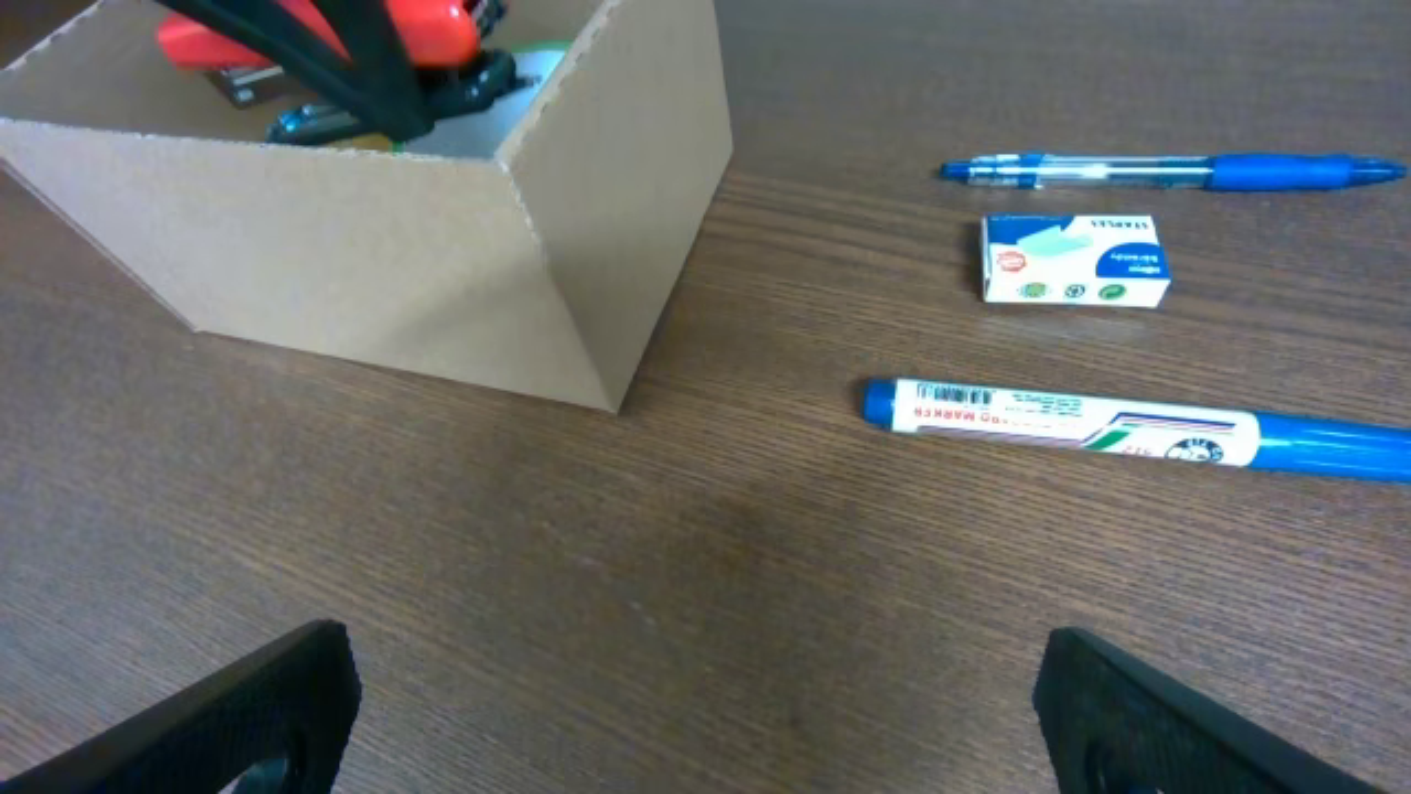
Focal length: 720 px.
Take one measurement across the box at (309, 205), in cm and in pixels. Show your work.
True size ≈ 21.8 cm
Edges: (49, 205), (708, 205)
Size in the image = 708 - 49 = 659 px
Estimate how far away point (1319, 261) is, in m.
0.23
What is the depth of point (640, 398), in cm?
24.0
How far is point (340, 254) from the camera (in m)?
0.20
